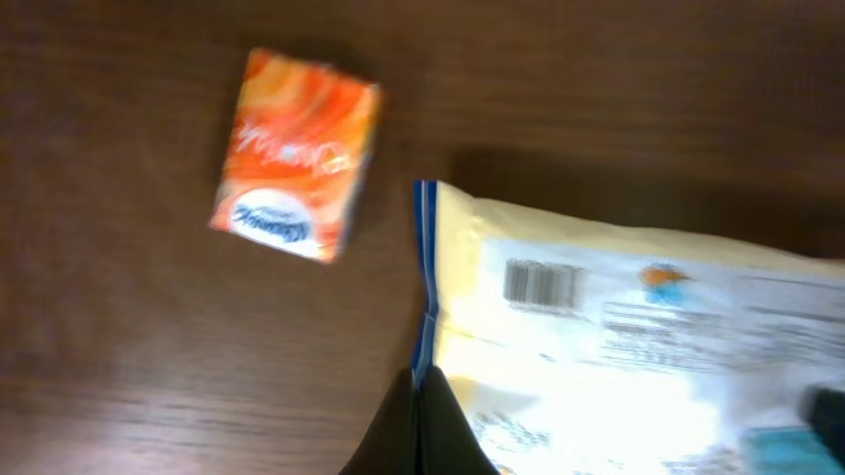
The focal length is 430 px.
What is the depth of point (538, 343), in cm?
17.7
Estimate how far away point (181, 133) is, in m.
0.20
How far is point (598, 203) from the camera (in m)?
0.18
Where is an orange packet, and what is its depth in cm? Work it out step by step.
Pixel: (297, 157)
Edge pixels: (272, 245), (319, 65)
Apparent span = sqrt((319 - 272)^2 + (245 - 65)^2) = 186 px
Real span: about 7.1 cm
Depth = focal length * real span / apparent span = 430 * 7.1 / 186 = 16.4 cm
